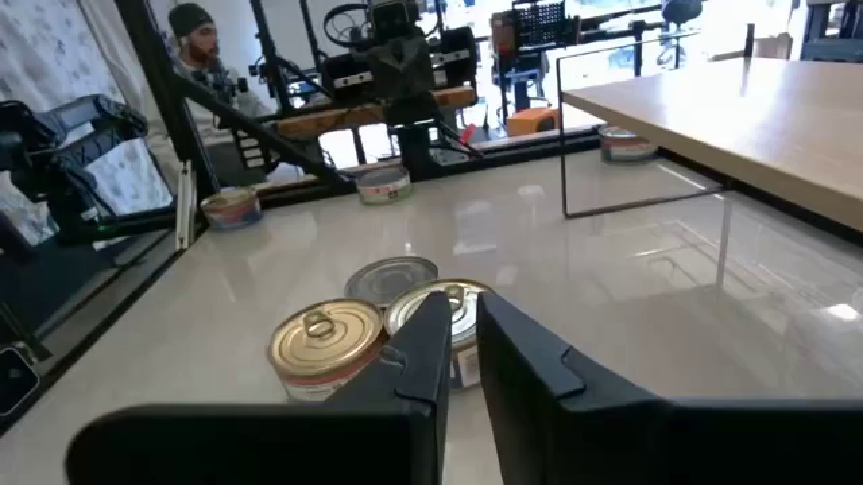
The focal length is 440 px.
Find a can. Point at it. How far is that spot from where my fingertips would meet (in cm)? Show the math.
Where the fingertips would meet: at (470, 315), depth ≈ 10.9 cm
Can: at (328, 341), depth ≈ 30.9 cm
Ahead = object depth − fingertip depth = 30.9 − 10.9 = 20.0 cm
Right of the fingertips ≈ -8.0 cm
Down from the fingertips ≈ 5.2 cm
Straight-line distance = √(ahead² + right² + down²) = √(20.0² + (-8.0)² + 5.2²) = 22.2 cm
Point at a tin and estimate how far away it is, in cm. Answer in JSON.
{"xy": [394, 275], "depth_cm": 45.6}
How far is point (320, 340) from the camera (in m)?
0.312
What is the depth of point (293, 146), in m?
0.713
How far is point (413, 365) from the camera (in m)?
0.068
